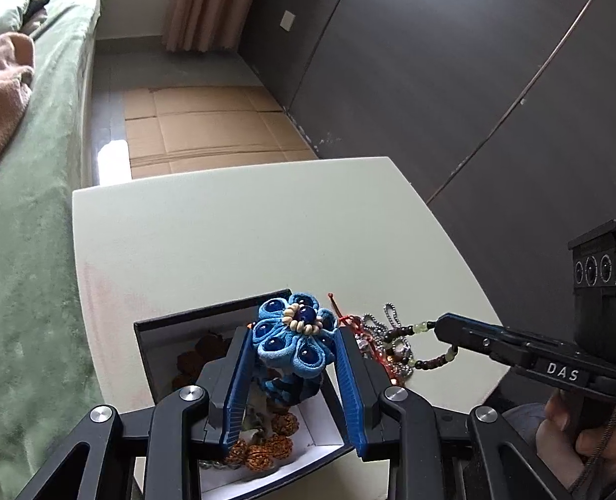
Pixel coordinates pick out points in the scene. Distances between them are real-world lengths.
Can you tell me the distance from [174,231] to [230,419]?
220 mm

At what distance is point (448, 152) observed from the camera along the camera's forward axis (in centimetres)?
72.2

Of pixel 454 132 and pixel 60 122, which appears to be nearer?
pixel 60 122

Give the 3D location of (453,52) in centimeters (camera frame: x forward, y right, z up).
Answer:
(61.3, 38.6, 51.6)

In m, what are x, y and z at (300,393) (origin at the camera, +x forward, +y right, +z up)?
(0.108, -0.002, -0.055)

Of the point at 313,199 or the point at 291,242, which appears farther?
the point at 313,199

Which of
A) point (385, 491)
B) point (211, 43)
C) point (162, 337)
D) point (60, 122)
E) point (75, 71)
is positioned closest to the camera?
point (162, 337)

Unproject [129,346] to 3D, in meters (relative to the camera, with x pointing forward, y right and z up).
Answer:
(0.189, -0.130, -0.070)

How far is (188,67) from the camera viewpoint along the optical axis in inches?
49.16

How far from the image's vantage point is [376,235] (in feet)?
1.167

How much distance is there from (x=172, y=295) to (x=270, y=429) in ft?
0.417

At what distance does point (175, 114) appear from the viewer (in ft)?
3.345

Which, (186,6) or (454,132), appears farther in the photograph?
(186,6)

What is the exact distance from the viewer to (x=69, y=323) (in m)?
0.178

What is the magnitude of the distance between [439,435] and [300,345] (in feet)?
0.191

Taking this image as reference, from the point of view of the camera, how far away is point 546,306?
22.27 inches

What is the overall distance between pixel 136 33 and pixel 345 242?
1.664 metres

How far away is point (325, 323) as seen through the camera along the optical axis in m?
0.118

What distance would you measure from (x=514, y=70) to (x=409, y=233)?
54.7 cm

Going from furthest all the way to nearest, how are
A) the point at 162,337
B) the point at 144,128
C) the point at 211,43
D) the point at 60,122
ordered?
the point at 211,43, the point at 144,128, the point at 60,122, the point at 162,337

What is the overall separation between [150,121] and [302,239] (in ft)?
3.221

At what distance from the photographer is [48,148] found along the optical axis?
0.807 ft

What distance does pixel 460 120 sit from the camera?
0.666 m
